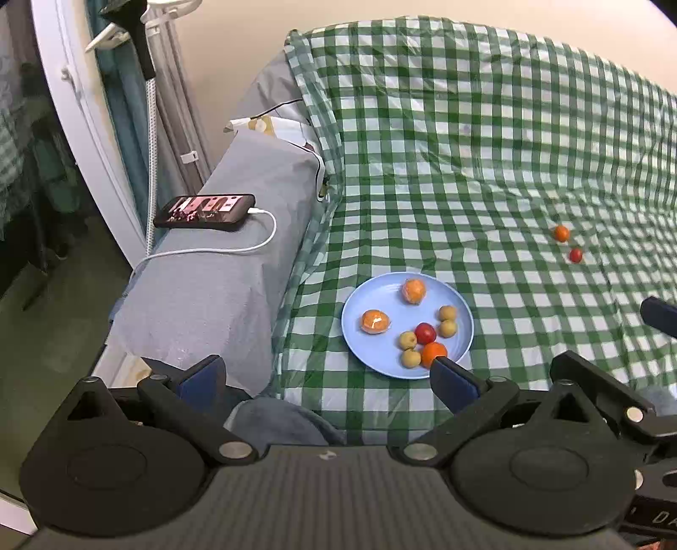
the surface at (305, 257)-to-surface at (398, 160) depth gap (inches) = 6.3
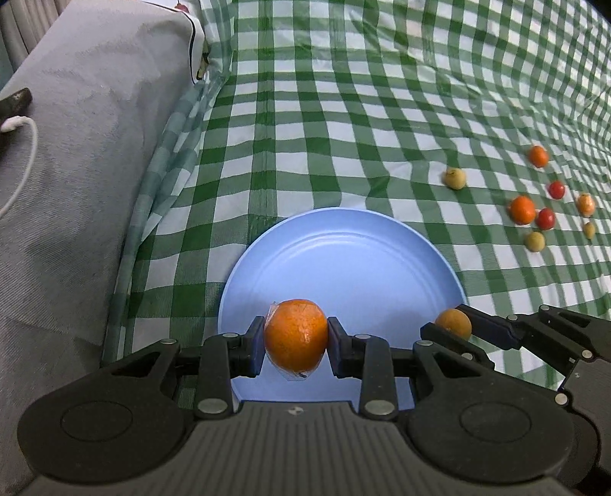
the surface at (103, 55)-to-surface at (467, 146) depth gap (inches) = 6.6
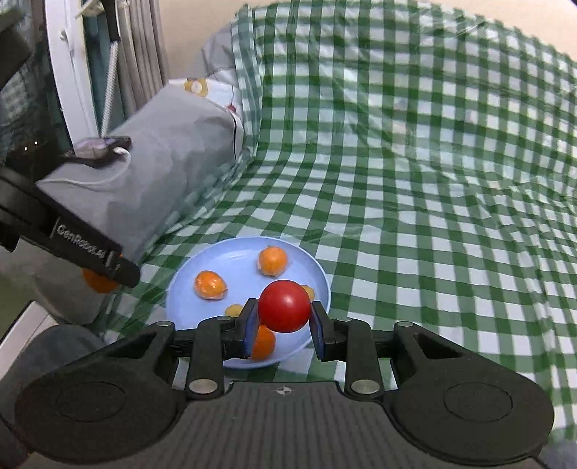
the surface at (101, 180)-to-surface at (394, 33) depth gap (inches) = 6.4
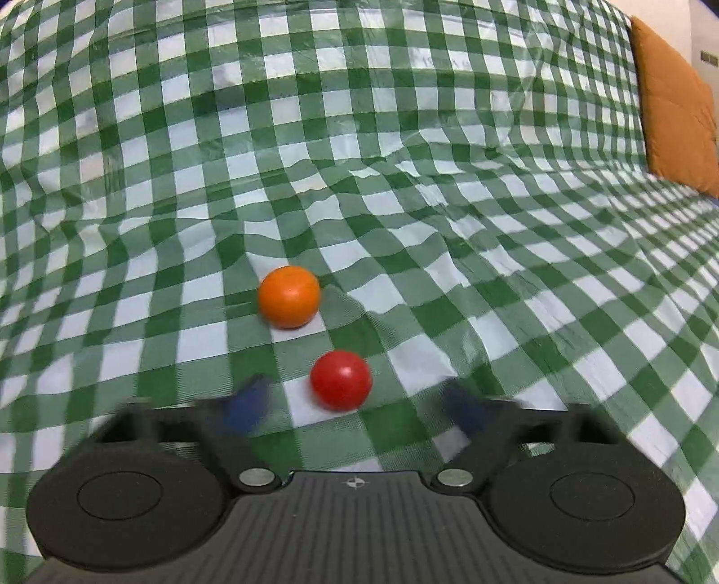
the surface at (119, 497)-to-surface at (111, 223) depth gap (inches) = 8.9
